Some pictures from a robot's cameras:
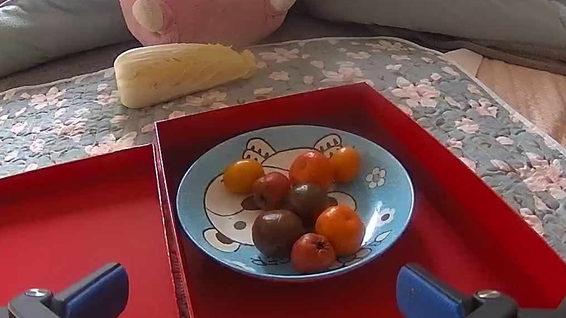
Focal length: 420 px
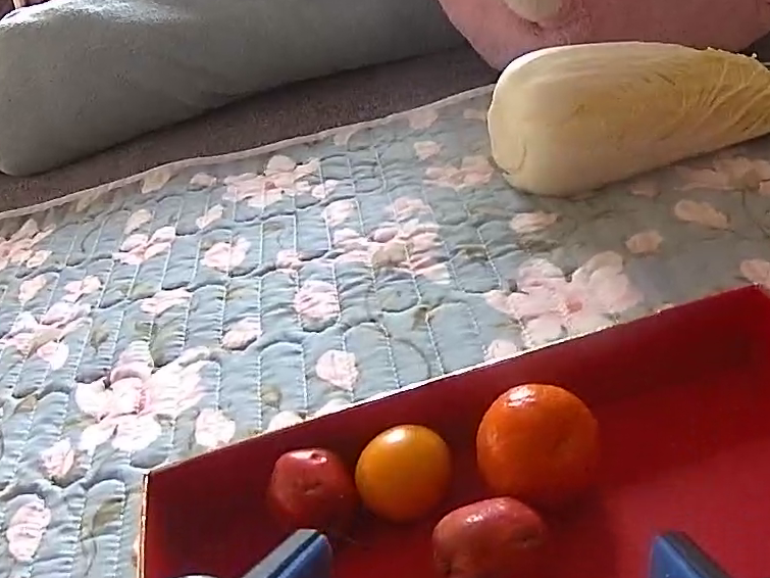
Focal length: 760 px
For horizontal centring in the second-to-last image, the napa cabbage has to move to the right.
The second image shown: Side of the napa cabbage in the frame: right.
